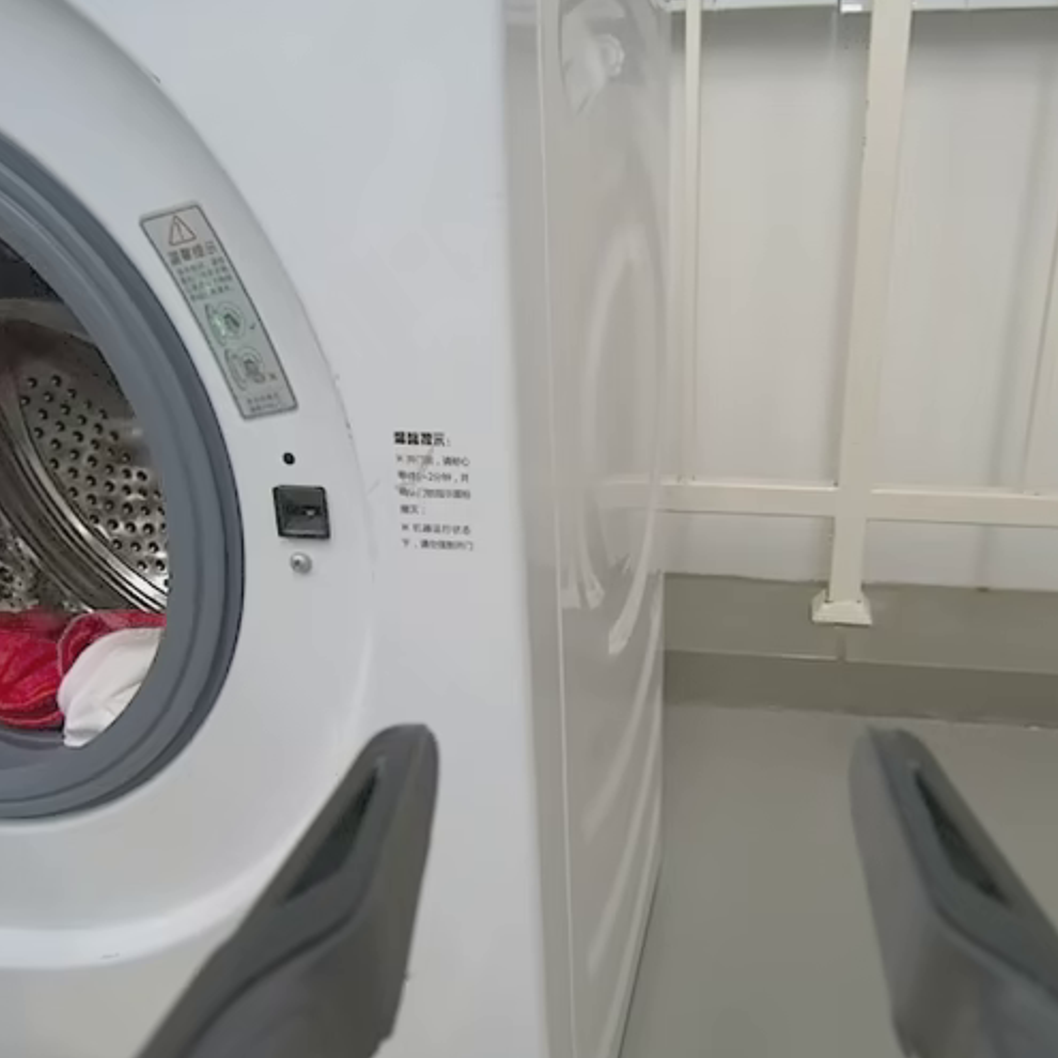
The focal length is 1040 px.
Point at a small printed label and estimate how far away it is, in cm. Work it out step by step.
Location: (197, 263)
Opposite edges: (169, 210), (275, 413)
Span in the image = √((275 − 169)² + (413 − 210)²) = 229 px
Physical span ≈ 8.2 cm
Distance = focal length × physical span / span in the image = 1040 × 8.2 / 229 = 37.2 cm
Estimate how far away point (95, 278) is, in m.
0.39
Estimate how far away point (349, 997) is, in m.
0.07
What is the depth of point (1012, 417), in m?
1.21
